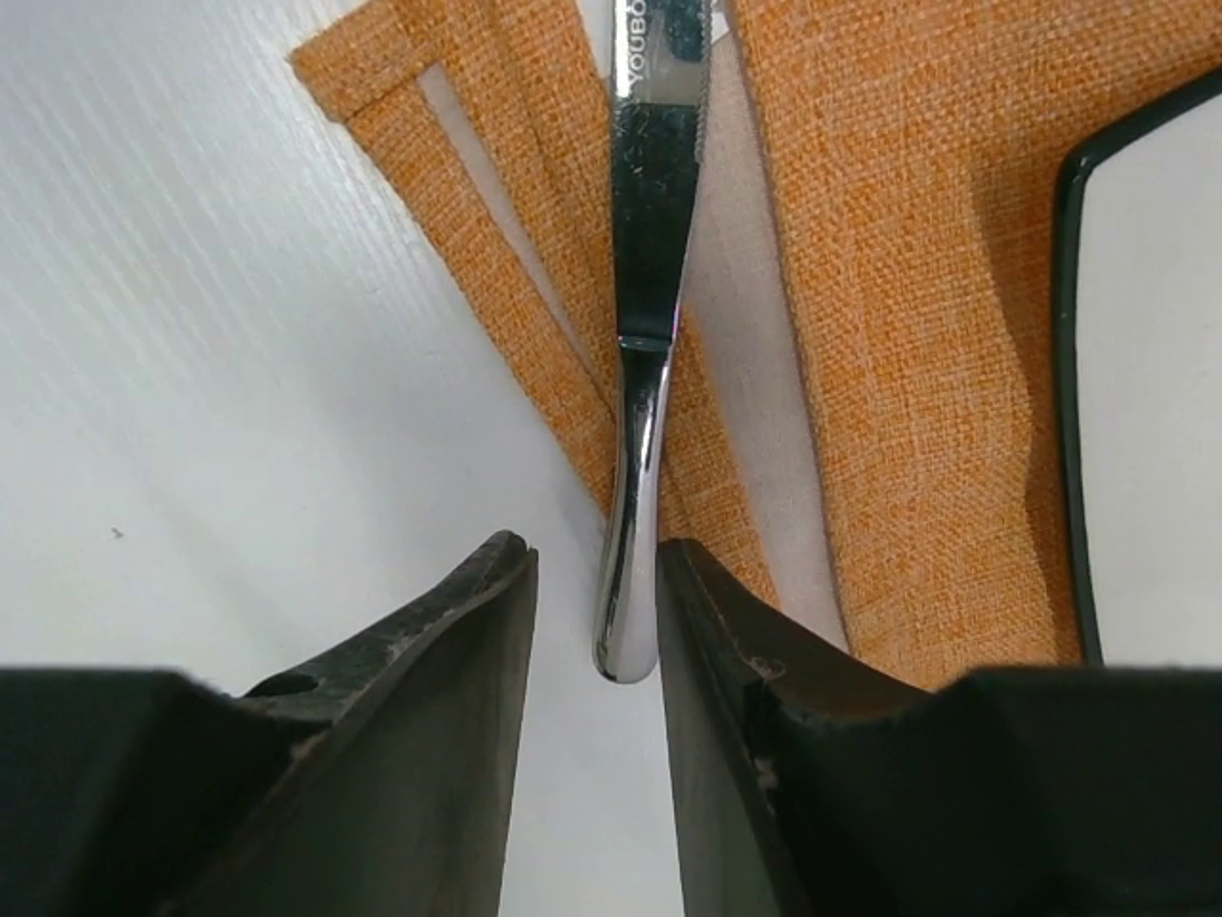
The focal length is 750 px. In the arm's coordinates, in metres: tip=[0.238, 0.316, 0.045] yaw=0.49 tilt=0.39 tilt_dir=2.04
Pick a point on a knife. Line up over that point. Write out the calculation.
Knife: at (659, 62)
Spot straight below the gripper: (594, 486)
Error right in the image ≈ 0.011 m
Error up in the image ≈ 0.086 m
Image right, in the arm's axes = (cos(yaw), sin(yaw)) = (cos(0.49), sin(0.49)) = (0.882, 0.471)
Image up, in the arm's axes = (-sin(yaw), cos(yaw)) = (-0.471, 0.882)
Move = error right · image right + error up · image up = 0.011 · (0.882, 0.471) + 0.086 · (-0.471, 0.882) = (-0.031, 0.081) m
Target = tip + move = (0.238, 0.316) + (-0.031, 0.081) = (0.207, 0.397) m
Distance to move = √((-0.031)² + 0.081²) = 0.087 m
Lined up already (within 0.02 m)? 0.087 ≥ 0.02, so no
